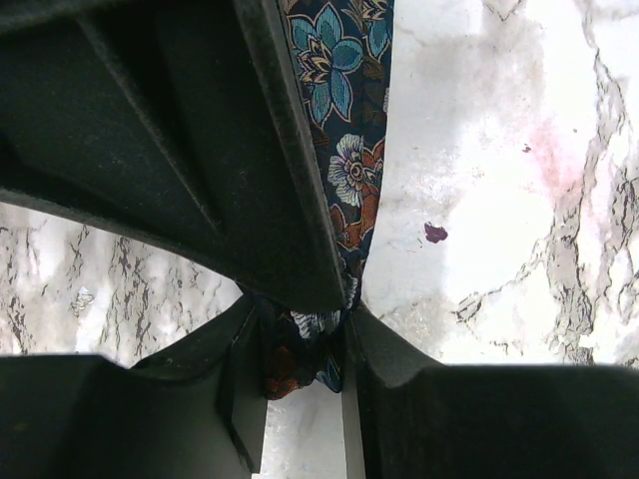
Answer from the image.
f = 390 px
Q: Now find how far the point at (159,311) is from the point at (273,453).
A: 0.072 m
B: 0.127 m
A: A
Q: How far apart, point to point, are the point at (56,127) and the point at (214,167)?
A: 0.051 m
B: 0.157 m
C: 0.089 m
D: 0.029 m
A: D
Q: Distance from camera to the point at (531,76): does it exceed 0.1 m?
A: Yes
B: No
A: A
